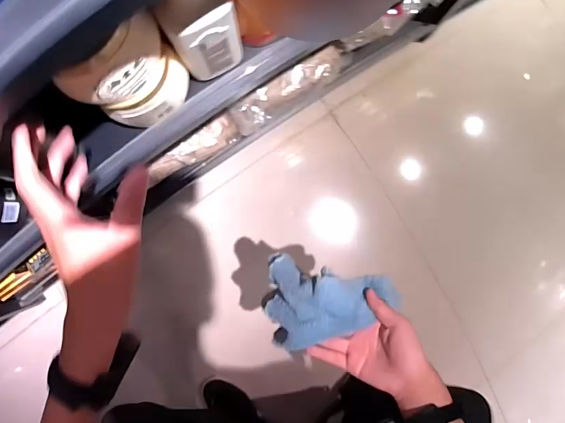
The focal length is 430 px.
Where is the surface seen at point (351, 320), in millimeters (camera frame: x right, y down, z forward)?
(86, 130, 500)

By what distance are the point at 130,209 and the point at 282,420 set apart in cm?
87.2

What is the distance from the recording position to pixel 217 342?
0.972 meters

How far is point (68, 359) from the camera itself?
296 mm

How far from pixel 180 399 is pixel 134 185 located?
2.773 ft

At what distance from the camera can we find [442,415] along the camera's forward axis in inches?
16.44

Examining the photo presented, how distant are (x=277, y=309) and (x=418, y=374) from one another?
0.221 m

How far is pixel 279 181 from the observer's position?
75.47 inches

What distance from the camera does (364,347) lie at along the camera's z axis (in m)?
0.509

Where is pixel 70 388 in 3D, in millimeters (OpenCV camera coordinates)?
(-166, 140, 285)

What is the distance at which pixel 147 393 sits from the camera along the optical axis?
955mm

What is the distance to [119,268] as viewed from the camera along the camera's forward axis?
0.955ft

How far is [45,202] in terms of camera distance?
26.0cm

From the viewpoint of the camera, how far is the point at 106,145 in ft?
1.565

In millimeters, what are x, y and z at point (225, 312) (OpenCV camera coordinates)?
(-130, 235, 968)
